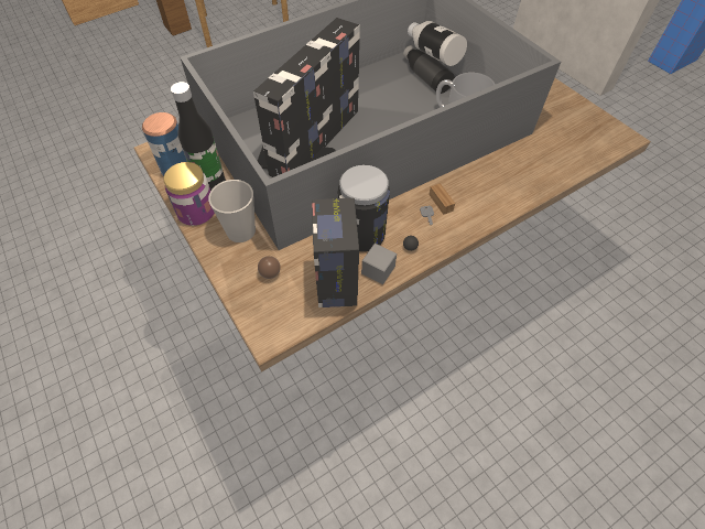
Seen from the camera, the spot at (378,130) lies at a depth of 107.1 centimetres.
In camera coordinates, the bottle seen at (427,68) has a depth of 112.1 centimetres.
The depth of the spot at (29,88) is 221.3 centimetres.
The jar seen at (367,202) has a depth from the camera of 78.0 centimetres.
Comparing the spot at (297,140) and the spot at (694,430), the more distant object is the spot at (694,430).
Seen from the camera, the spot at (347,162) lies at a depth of 81.4 centimetres.
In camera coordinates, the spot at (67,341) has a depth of 149.6 centimetres.
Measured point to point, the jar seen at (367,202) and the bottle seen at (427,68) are 50.5 centimetres apart.
